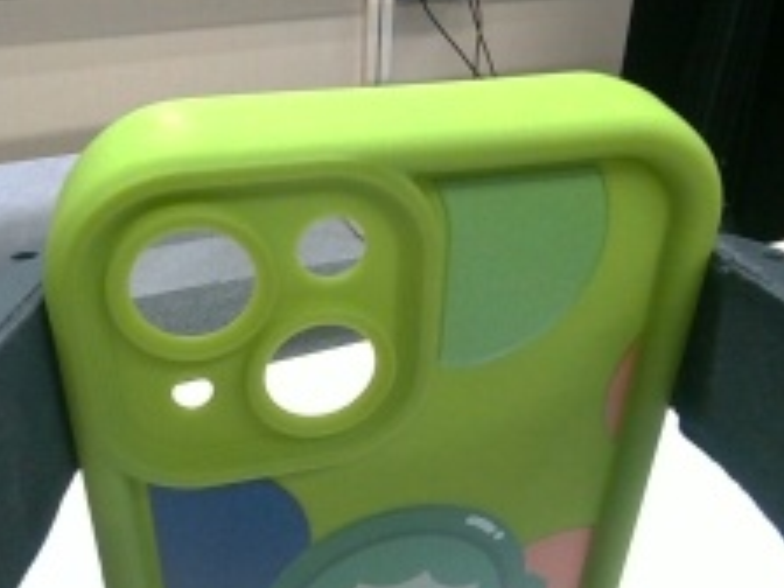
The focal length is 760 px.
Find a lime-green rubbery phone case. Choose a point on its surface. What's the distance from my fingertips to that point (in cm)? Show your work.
Where the fingertips would meet: pixel (391, 272), depth ≈ 11.4 cm
Lime-green rubbery phone case: pixel (404, 509), depth ≈ 9.7 cm
Forward = object depth - fingertip depth = 9.7 - 11.4 = -1.7 cm
Right of the fingertips ≈ 0.0 cm
Down from the fingertips ≈ 2.9 cm
Total distance = √(forward² + right² + down²) = √((-1.7)² + 0.0² + 2.9²) = 3.4 cm
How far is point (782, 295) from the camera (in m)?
0.08
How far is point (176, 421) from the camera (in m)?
0.09
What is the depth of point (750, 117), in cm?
136.9
